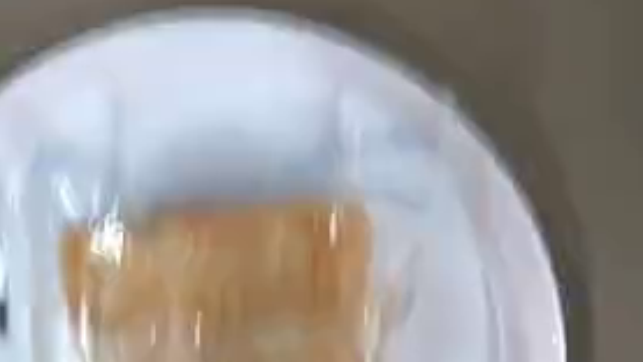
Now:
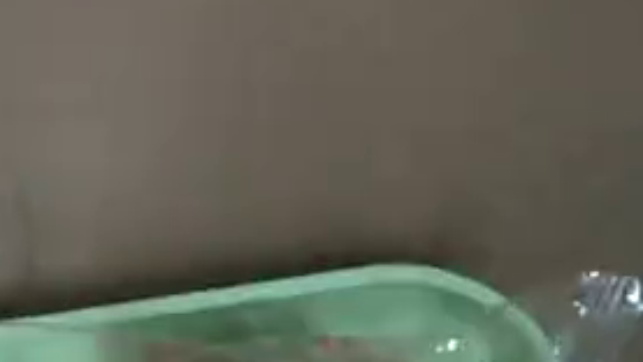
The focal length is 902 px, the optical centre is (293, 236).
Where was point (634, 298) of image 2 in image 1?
out of view
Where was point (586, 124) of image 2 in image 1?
out of view
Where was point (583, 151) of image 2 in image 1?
out of view
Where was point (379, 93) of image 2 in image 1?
out of view
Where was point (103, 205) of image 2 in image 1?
out of view
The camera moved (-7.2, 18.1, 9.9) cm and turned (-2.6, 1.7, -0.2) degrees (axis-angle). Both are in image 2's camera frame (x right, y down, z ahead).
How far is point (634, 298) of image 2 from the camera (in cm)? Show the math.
Same point in image 1: out of view, so can't triangulate
Estimated depth ≈ 17.6 cm
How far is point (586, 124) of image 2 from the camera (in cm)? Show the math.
Same point in image 1: out of view, so can't triangulate
Estimated depth ≈ 17.2 cm
